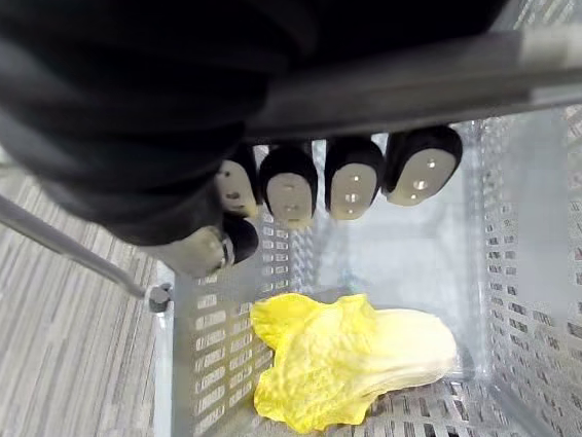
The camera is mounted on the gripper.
Looking at this photo, what's the depth of the handle located at 459,71?
5.8 cm
What is the distance between the handle located at 459,71 and pixel 492,106, measured point to point?
1.1 cm
Depth reading at pixel 545,238?
17.5 cm
Depth-wise, pixel 576,215 or pixel 549,105: which comes first?
pixel 549,105
Along the viewing direction, how far away is pixel 419,430?
22.3 cm
how far apart pixel 419,430 and pixel 549,105
24.6 cm
Need depth of pixel 177,377 from the camera.
17.9 cm
